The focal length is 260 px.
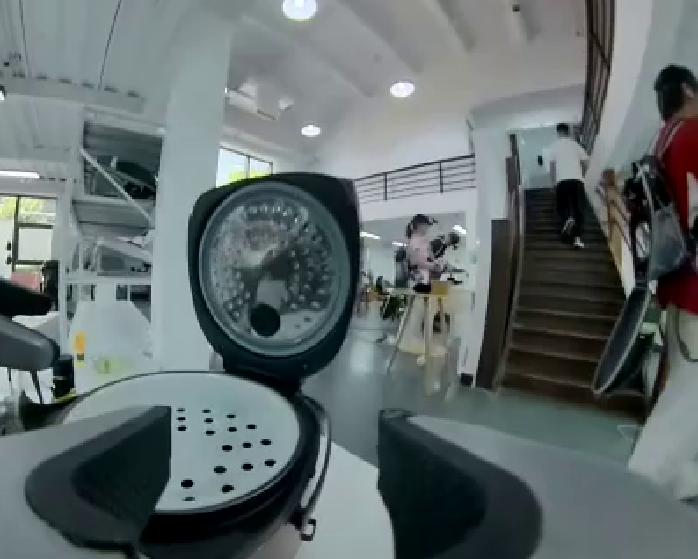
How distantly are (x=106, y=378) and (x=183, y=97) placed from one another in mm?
1354

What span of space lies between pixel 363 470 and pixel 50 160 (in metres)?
4.79

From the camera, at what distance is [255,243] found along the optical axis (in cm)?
33.8

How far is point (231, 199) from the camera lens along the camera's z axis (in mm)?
329

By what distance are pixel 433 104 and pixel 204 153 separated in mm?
6028

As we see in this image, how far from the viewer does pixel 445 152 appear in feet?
18.02

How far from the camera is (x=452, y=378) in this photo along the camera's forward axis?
2.21 meters

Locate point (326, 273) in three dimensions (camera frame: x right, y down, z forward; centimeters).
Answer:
(-2.7, -0.7, 31.7)

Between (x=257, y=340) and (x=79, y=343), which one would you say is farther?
(x=79, y=343)

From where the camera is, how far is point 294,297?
0.33 meters

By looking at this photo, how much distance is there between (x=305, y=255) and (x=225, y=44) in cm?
161.2

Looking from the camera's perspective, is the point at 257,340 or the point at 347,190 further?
the point at 257,340

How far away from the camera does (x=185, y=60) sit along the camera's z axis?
3.135 ft

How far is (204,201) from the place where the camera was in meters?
0.33

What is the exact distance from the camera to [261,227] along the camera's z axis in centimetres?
33.1

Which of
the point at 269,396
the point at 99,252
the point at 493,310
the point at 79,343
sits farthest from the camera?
the point at 493,310

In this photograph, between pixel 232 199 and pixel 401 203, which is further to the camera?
pixel 401 203

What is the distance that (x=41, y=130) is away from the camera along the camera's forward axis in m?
1.55

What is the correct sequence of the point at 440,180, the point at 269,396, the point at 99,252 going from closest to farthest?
the point at 269,396
the point at 99,252
the point at 440,180

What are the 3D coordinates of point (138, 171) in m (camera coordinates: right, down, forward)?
(-1.034, -0.570, 0.997)

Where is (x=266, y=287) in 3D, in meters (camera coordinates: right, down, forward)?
(-0.110, 0.011, 0.343)

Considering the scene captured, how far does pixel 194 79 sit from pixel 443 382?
8.809 ft

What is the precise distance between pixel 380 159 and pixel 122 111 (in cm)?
551.7
